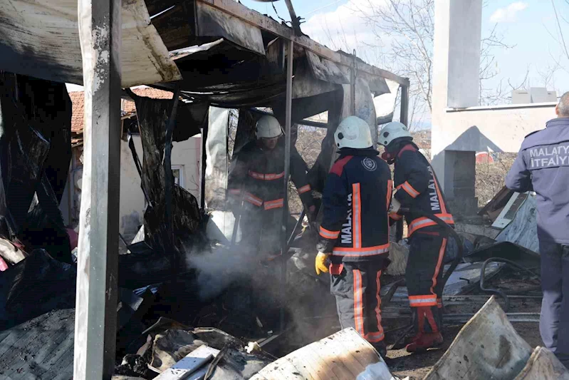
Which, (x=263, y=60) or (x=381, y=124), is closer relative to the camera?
(x=263, y=60)

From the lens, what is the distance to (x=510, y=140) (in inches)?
326

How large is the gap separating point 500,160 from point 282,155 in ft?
37.5

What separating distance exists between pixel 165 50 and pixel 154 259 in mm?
2521

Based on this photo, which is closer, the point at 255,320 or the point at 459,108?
the point at 255,320

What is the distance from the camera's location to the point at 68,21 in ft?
10.7

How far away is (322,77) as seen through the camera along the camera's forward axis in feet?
17.5

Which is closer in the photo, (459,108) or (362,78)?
(362,78)

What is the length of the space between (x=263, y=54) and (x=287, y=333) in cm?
273

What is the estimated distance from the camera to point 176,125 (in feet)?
22.4

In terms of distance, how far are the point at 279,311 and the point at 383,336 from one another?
127 cm

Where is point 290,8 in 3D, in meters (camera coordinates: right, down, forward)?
(0.05, -1.74, 4.66)

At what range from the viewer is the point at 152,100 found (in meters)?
5.58

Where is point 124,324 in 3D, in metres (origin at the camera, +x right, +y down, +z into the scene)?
(-1.24, 1.04, 3.78)

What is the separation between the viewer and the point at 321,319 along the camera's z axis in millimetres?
5285

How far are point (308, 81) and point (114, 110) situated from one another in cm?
348

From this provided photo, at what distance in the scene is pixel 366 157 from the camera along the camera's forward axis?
430cm

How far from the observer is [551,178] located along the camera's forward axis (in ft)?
13.1

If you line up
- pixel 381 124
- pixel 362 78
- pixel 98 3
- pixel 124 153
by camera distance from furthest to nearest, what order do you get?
1. pixel 124 153
2. pixel 381 124
3. pixel 362 78
4. pixel 98 3

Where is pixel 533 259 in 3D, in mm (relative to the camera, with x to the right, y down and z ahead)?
(3456, 970, 6754)

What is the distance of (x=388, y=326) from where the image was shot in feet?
17.0

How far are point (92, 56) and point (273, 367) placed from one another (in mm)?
1763

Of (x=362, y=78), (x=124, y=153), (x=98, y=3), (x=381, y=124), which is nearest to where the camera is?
(x=98, y=3)
